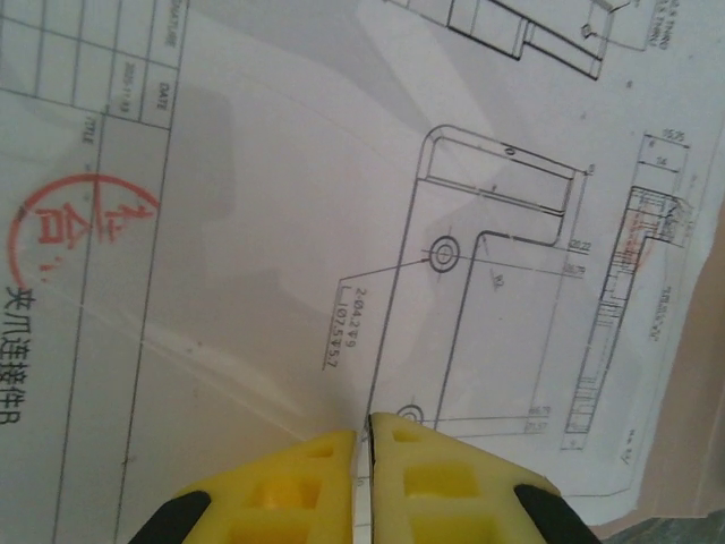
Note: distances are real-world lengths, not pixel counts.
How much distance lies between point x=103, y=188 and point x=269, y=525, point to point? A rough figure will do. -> I'd say 6 centimetres.
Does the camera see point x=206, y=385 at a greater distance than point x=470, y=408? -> Nope.
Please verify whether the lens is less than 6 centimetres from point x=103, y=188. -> Nope.
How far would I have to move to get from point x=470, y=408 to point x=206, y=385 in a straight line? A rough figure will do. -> Around 7 centimetres, point to point.
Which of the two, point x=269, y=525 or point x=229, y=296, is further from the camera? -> That's point x=229, y=296.
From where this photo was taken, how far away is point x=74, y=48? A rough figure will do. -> Roughly 7 centimetres from the viewpoint.
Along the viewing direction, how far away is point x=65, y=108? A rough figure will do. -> Close to 7 centimetres.
